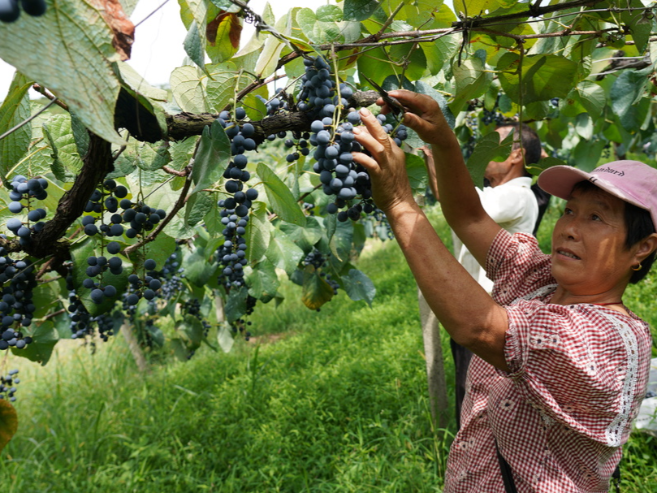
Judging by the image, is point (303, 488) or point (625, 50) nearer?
point (625, 50)

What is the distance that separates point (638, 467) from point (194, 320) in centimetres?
257

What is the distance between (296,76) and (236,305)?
1354 mm

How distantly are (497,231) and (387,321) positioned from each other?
3862mm

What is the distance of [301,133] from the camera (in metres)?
1.11

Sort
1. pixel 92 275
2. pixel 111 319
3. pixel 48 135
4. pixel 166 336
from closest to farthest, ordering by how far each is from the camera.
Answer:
pixel 48 135 < pixel 92 275 < pixel 111 319 < pixel 166 336

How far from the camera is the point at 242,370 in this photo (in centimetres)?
461

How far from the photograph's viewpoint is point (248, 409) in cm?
379

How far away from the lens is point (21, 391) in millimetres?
4781

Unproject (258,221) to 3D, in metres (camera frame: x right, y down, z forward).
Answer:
(-0.21, -0.08, 1.45)

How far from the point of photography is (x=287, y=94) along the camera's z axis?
1.06 metres

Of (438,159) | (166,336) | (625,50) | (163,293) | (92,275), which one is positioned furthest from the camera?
(166,336)

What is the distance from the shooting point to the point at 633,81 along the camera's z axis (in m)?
1.48

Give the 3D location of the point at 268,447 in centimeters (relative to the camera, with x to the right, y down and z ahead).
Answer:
(-41, 137, 325)

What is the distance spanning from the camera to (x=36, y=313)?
1.54 metres

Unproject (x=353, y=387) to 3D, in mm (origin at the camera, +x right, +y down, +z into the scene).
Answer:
(208, 1151, 3876)

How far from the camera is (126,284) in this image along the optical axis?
1.12 metres

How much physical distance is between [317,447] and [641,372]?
2430 millimetres

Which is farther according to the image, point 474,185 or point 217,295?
point 217,295

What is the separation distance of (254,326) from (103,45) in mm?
6088

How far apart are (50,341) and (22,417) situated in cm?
337

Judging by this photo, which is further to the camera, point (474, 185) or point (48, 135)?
point (474, 185)

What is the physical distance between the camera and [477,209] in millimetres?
1525
